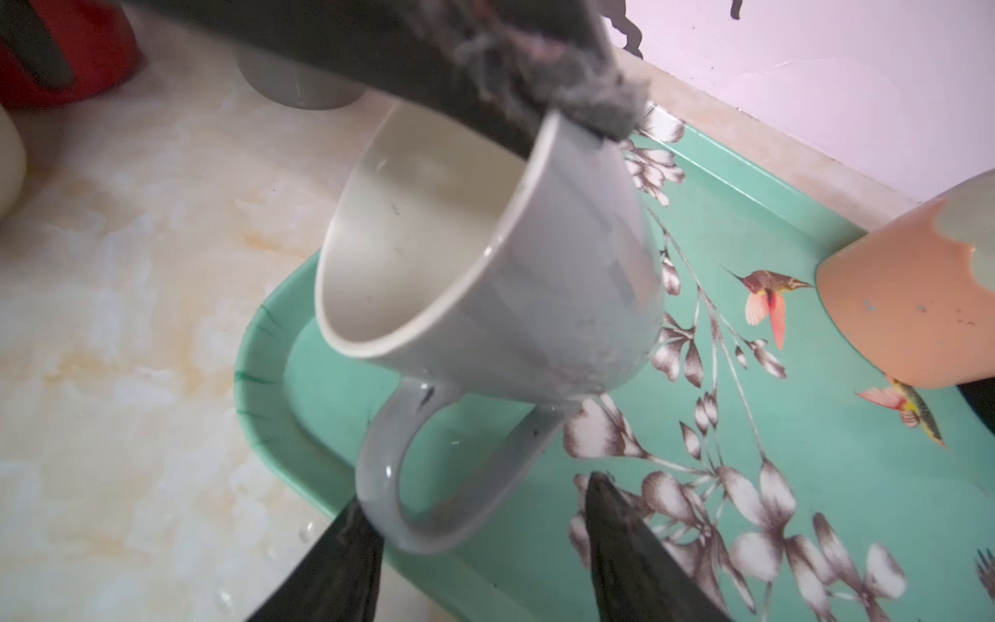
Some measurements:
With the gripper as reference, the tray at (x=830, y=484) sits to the right.
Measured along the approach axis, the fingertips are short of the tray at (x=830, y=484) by 51 mm.
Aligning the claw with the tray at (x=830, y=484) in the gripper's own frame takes 166 mm right and 62 mm down.
